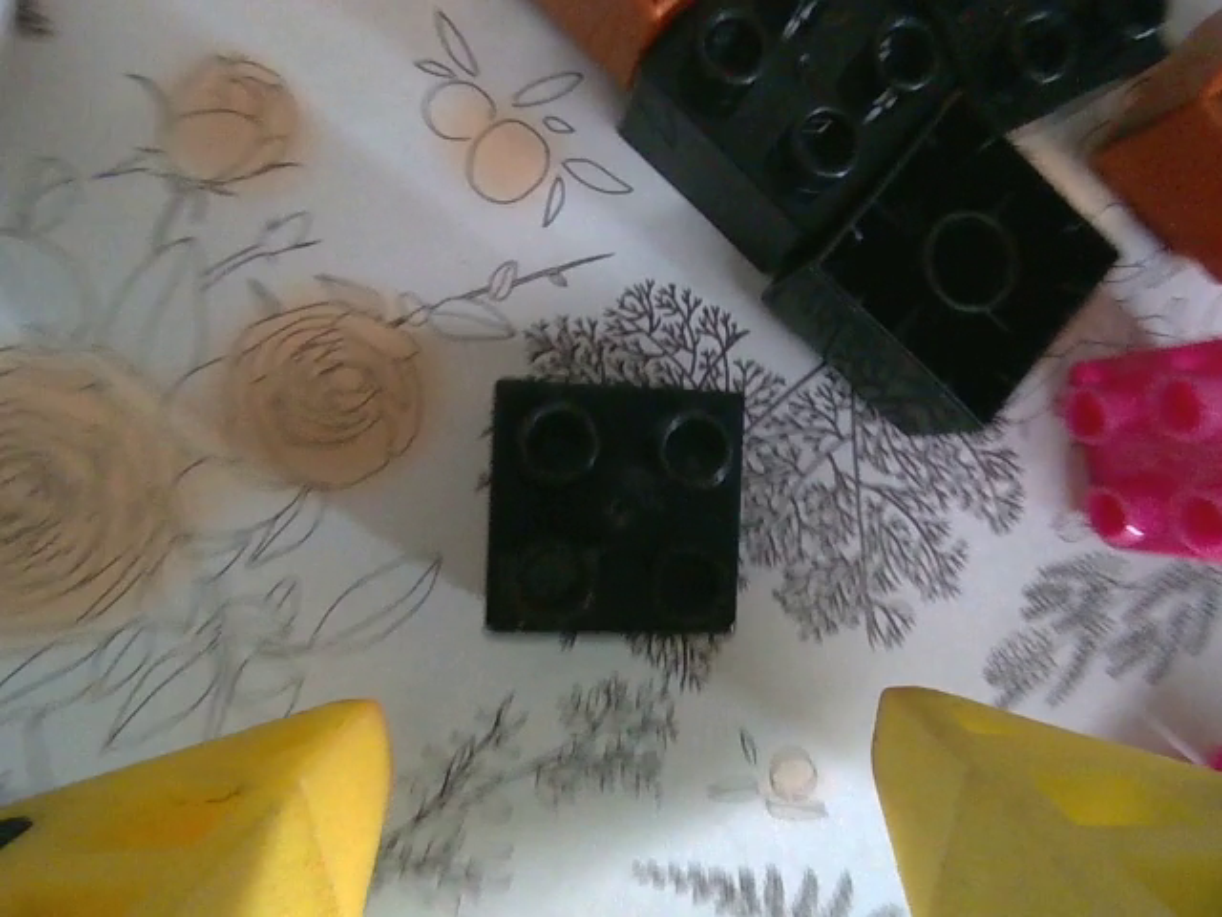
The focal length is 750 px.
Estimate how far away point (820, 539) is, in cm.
11.6
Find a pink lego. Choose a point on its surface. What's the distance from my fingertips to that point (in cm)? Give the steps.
Where the fingertips would meet: at (631, 732), depth ≈ 9.4 cm
Pink lego: at (1142, 411), depth ≈ 10.6 cm
Forward = object depth − fingertip depth = 10.6 − 9.4 = 1.2 cm
Right of the fingertips ≈ 7.4 cm
Down from the fingertips ≈ -4.1 cm
Total distance = √(forward² + right² + down²) = √(1.2² + 7.4² + (-4.1)²) = 8.5 cm
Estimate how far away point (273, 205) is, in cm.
10.4
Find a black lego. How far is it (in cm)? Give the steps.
Location: (617, 478)
Edge pixels: (491, 505), (739, 515)
Apparent span = √((739 − 491)² + (515 − 505)²) = 248 px
Real span ≈ 3.1 cm
Depth = focal length × real span ÷ apparent span = 750 × 3.1 ÷ 248 = 9.4 cm
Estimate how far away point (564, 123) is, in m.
0.110
